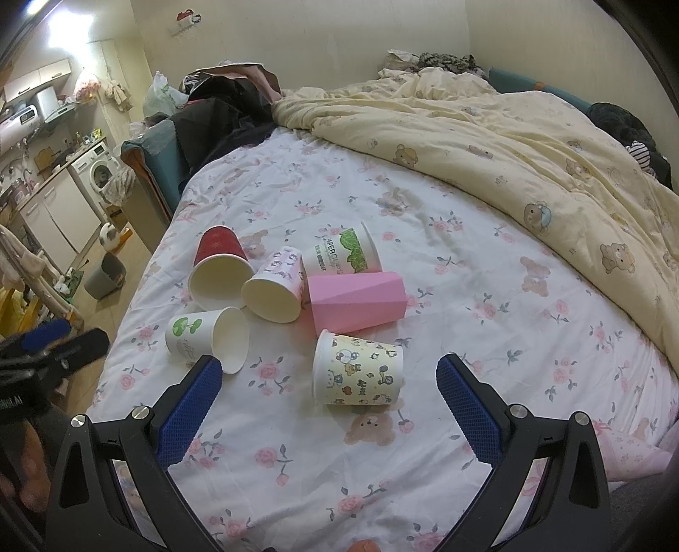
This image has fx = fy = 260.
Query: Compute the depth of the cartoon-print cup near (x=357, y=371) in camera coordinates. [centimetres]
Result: ~19.6 cm
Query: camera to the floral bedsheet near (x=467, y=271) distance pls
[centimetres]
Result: ~30.8 cm
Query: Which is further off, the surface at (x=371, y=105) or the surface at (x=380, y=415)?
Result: The surface at (x=371, y=105)
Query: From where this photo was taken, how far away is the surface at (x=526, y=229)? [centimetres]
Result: ~32.4 cm
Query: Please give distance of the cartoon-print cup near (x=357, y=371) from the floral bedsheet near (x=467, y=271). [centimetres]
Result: ~21.1 cm
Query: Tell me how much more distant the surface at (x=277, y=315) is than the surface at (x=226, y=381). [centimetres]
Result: ~3.9 cm
